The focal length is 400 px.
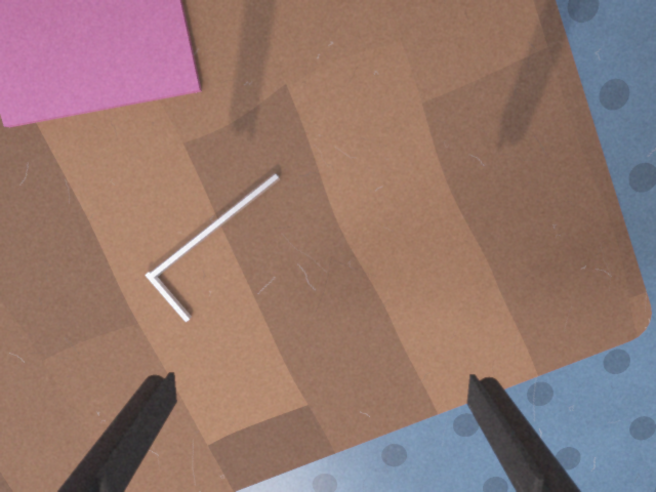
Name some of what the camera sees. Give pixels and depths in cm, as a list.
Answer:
- hex key [202,237]: 15.4 cm
- tile [90,56]: 14.3 cm

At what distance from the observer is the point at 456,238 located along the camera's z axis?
6.13 inches

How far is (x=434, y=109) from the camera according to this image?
0.15 m

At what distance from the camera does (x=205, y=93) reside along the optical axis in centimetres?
14.8

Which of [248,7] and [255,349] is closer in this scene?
[248,7]

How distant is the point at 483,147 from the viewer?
150 millimetres

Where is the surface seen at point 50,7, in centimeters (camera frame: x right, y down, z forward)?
(-9.7, -8.3, 14.1)

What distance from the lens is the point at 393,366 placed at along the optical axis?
16.5 centimetres

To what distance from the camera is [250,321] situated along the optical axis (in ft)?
0.53

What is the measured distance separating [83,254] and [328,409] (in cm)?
11.7

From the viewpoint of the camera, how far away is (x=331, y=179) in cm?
15.2

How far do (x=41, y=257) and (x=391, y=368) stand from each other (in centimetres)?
14.6

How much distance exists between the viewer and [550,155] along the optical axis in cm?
15.0

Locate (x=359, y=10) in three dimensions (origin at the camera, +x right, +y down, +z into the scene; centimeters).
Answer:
(1.1, -8.3, 14.2)

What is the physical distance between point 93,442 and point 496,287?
180 millimetres

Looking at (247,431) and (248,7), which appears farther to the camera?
(247,431)

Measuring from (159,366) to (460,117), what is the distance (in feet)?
0.51
